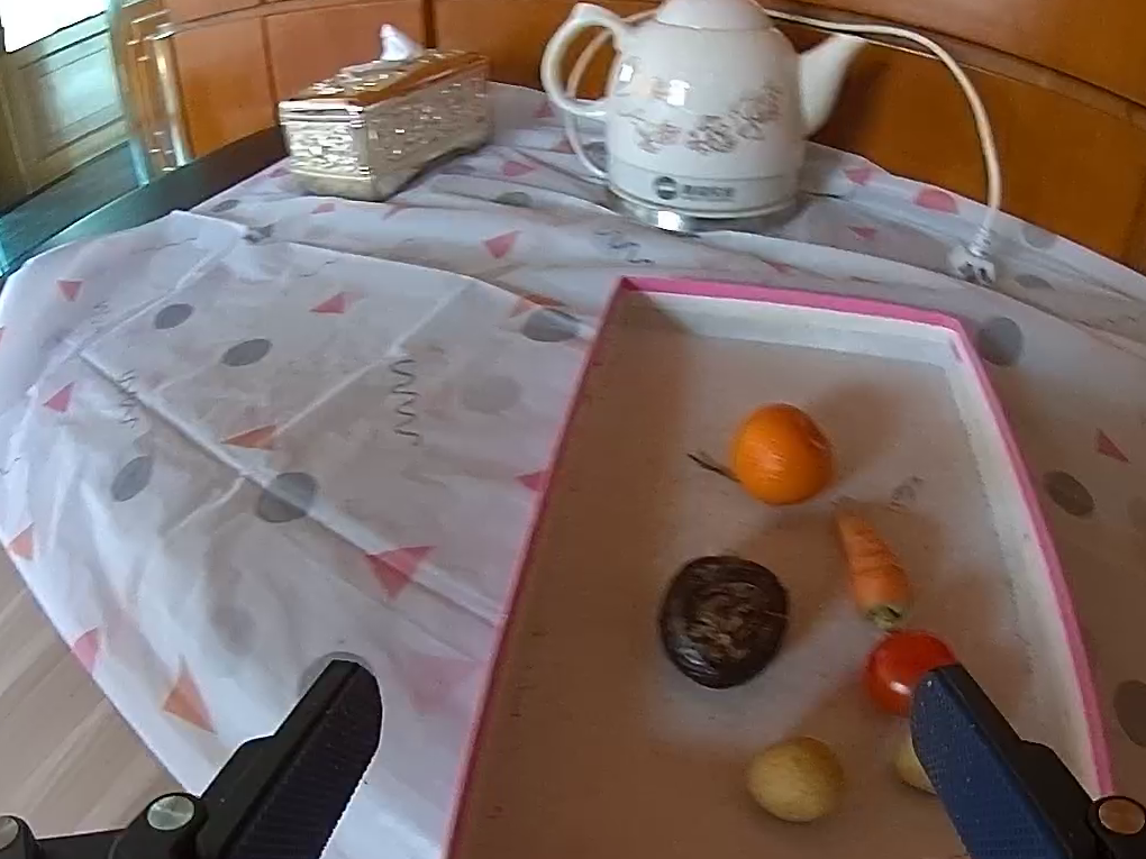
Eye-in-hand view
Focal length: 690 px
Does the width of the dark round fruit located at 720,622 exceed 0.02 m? Yes
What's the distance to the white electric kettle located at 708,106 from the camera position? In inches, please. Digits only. 16.2
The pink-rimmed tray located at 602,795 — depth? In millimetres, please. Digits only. 190
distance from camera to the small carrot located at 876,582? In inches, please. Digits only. 9.0
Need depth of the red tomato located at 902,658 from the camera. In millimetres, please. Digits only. 202
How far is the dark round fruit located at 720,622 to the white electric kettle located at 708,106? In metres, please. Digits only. 0.353
